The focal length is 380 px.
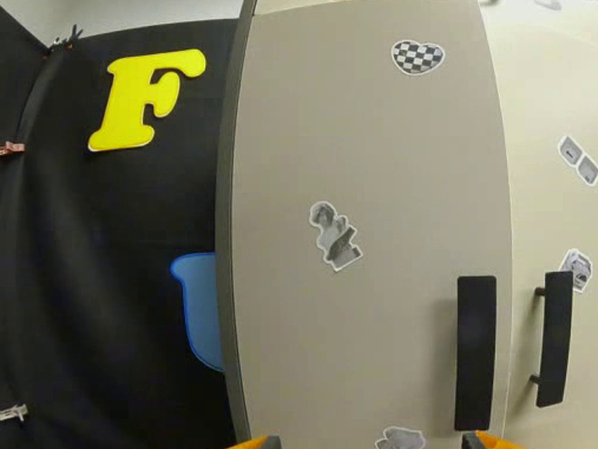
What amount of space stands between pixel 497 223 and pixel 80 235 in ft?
3.227

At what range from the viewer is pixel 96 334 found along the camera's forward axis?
0.864 meters

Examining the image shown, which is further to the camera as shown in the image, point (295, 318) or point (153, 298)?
point (153, 298)

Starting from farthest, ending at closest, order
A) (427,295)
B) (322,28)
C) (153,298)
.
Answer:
(153,298) > (322,28) > (427,295)

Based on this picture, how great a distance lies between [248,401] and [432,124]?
0.340 metres

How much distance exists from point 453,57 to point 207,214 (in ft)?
2.566

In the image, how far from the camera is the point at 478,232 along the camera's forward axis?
296 millimetres

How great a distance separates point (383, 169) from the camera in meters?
0.324

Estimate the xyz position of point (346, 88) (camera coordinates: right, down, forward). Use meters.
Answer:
(0.040, -0.151, 0.343)

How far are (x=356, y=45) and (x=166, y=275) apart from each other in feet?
2.640

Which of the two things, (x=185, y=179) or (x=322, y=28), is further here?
(x=185, y=179)

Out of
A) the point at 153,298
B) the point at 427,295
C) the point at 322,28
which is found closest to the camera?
the point at 427,295

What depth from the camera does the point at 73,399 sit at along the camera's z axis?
30.71 inches

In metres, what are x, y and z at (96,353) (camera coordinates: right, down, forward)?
(-0.561, 0.361, 0.849)

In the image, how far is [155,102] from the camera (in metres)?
1.014

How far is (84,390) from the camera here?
80.6 cm

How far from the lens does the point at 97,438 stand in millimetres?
774

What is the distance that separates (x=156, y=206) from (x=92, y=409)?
65.1 centimetres

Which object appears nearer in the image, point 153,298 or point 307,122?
point 307,122

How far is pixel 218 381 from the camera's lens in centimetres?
91.4

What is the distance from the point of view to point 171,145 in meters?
1.000

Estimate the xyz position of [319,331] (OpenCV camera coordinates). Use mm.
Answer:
(16, 106, 317)
